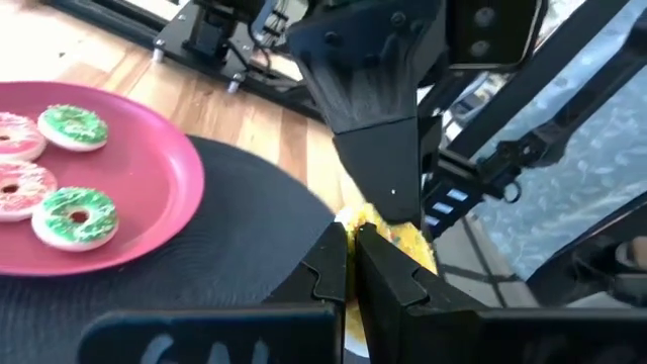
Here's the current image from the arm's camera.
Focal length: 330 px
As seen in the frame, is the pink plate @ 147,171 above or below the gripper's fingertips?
In the frame, the pink plate @ 147,171 is above the gripper's fingertips.
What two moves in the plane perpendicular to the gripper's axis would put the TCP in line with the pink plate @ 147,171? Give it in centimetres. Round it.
Shift 19 centimetres left and 4 centimetres down.
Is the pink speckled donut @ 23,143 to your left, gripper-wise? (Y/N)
Y
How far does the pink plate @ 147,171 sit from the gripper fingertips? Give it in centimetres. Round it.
About 28 centimetres straight-line.
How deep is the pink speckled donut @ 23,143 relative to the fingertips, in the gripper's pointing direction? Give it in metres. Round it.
Around 0.16 metres forward.
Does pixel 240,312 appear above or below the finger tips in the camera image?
Pixel 240,312 appears below the finger tips in the camera image.
